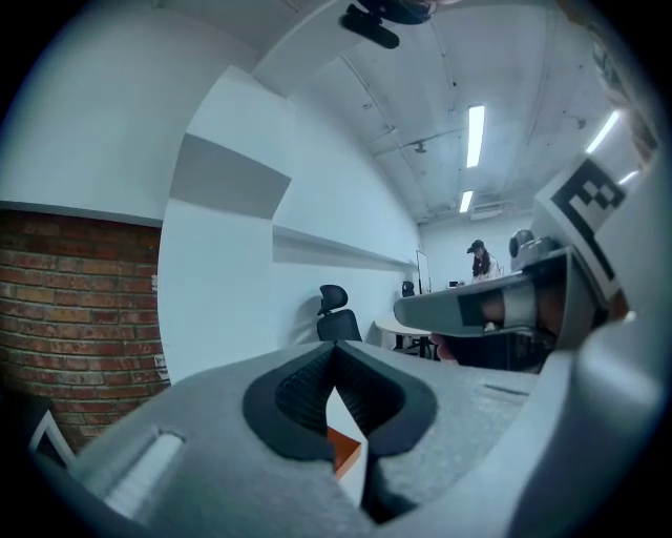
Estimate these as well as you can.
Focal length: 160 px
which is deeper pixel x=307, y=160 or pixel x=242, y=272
Pixel x=307, y=160

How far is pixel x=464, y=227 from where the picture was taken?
4098 mm

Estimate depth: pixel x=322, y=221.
995 mm

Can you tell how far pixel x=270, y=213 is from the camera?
636 mm

